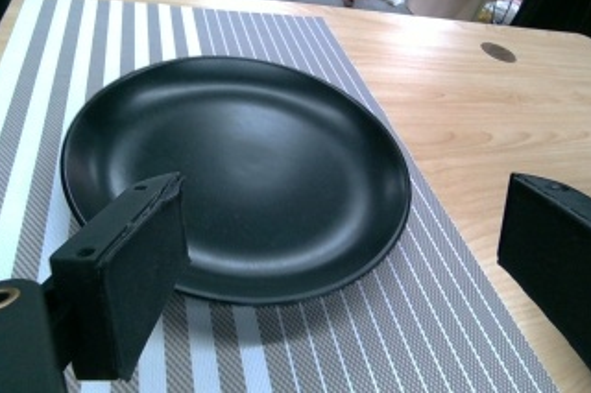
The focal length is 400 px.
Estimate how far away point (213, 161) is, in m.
0.269
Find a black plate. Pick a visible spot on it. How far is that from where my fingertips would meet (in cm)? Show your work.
Where the fingertips would meet: pixel (342, 198), depth ≈ 11.4 cm
Black plate: pixel (287, 157), depth ≈ 29.0 cm
Forward = object depth - fingertip depth = 29.0 - 11.4 = 17.6 cm
Right of the fingertips ≈ -2.5 cm
Down from the fingertips ≈ -1.8 cm
Straight-line distance = √(forward² + right² + down²) = √(17.6² + (-2.5)² + (-1.8)²) = 17.9 cm
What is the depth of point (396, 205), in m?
0.252
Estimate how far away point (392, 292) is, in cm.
23.4
